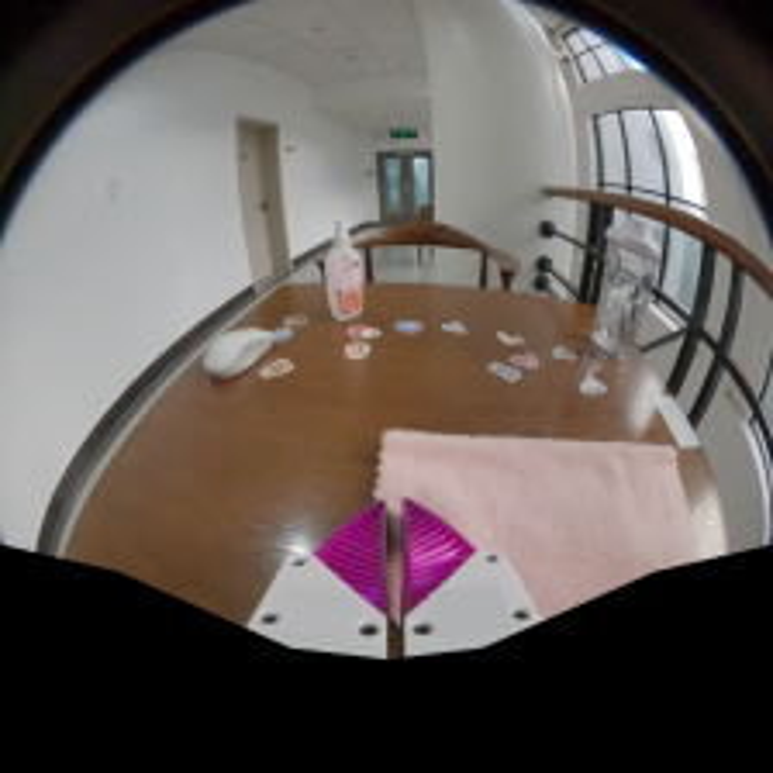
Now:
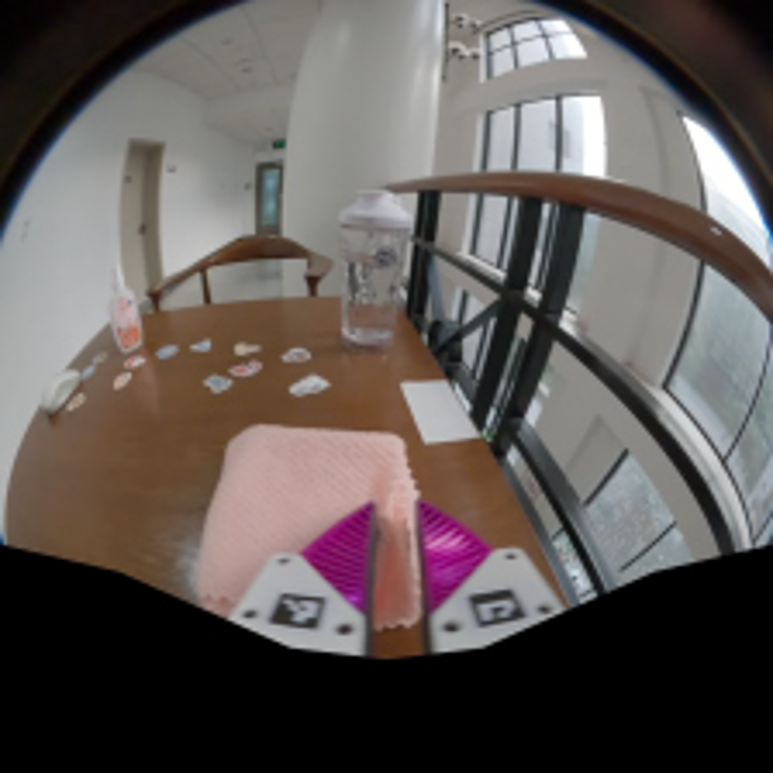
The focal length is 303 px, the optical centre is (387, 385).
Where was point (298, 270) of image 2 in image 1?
[451, 261]
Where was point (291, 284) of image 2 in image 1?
[445, 272]
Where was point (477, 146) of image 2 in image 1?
[592, 150]
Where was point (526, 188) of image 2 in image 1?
[708, 237]
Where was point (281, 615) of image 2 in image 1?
on the gripper
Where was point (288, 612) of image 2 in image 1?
on the gripper
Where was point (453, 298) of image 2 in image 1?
hidden
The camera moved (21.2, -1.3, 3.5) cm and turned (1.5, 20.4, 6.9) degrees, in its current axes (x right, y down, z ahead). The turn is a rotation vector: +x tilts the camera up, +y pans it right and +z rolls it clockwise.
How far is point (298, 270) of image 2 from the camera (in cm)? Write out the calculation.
Match in image 1: (451, 261)
Lens distortion: too large to triangulate
Estimated depth ≈ 163.4 cm
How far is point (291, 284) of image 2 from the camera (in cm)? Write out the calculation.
Match in image 1: (445, 272)
Lens distortion: too large to triangulate
Estimated depth ≈ 168.9 cm
